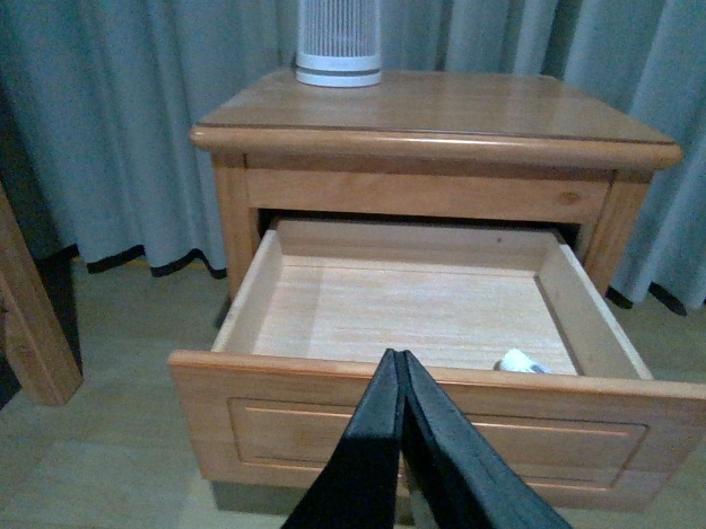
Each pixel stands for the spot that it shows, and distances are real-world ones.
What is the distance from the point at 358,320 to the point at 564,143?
0.850 ft

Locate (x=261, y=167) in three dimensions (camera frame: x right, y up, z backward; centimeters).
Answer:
(-9.3, 9.9, -46.1)

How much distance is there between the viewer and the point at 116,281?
105.4cm

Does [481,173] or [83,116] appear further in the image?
[83,116]

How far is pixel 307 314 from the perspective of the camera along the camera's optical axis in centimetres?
46.5

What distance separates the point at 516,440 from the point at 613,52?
733mm

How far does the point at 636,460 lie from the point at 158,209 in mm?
907

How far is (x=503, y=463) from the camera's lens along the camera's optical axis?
6.6cm

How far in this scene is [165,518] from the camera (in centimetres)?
57.5

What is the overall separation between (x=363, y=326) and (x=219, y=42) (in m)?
0.618

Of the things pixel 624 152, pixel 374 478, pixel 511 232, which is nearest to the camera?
pixel 374 478

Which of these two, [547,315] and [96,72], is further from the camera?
[96,72]

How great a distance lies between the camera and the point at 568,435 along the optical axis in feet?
0.951

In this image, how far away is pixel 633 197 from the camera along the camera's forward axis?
1.493 ft

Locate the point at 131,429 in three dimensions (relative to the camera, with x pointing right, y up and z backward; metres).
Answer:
(-0.343, -0.256, -0.690)

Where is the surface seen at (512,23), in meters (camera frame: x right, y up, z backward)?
(0.265, 0.402, -0.752)

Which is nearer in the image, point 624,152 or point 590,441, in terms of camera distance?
point 590,441

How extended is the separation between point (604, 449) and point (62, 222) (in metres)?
1.054

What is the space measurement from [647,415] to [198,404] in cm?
28.8

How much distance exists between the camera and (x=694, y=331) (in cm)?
98.1

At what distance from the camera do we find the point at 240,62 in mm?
824

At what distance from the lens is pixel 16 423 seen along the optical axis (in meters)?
0.688

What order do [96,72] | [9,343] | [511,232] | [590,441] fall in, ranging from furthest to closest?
[96,72], [9,343], [511,232], [590,441]
